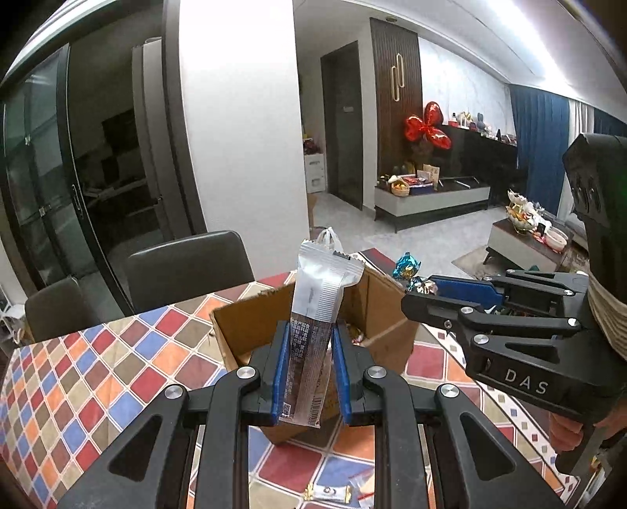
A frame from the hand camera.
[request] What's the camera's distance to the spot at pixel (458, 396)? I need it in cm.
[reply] approximately 6.2 centimetres
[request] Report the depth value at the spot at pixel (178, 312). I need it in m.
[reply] approximately 0.503 metres
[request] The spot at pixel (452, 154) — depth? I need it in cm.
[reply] approximately 242.0 centimetres
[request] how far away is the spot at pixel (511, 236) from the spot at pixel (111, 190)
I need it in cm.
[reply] approximately 428.7 centimetres
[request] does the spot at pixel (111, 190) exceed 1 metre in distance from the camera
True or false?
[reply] true
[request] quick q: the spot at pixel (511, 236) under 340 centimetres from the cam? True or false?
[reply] true
